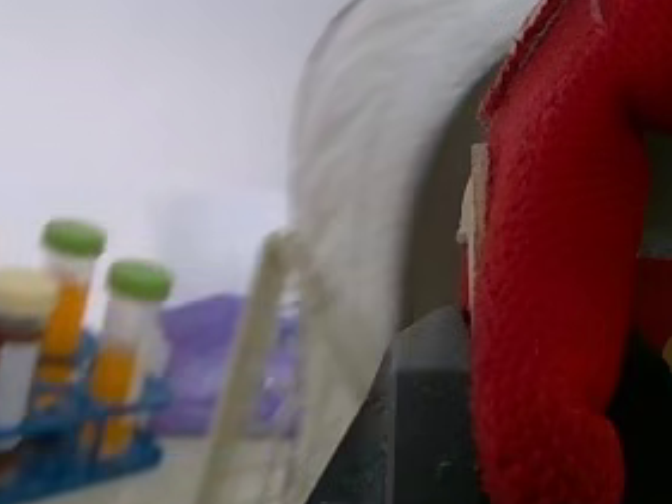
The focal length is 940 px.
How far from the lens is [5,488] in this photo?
484 millimetres

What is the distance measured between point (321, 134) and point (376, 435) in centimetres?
15.6

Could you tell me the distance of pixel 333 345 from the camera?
0.216 m

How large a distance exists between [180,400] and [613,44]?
1.720 feet

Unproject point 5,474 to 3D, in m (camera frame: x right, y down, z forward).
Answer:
(-0.164, 0.111, 0.482)

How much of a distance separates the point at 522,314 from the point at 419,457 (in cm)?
1.2

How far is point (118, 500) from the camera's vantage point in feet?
1.708

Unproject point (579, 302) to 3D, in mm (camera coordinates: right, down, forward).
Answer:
(16, 3, 61)

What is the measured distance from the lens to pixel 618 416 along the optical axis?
0.069 m

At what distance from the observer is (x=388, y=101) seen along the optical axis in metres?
0.202

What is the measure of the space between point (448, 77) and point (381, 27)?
0.021 meters

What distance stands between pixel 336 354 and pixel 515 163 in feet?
0.508

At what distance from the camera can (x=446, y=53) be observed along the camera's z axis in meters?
0.197

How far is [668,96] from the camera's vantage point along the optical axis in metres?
0.063

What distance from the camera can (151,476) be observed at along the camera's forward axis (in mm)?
553

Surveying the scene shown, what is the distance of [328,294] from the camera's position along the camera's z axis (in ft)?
0.714

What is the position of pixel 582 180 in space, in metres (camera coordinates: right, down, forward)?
(0.017, -0.005, 0.062)
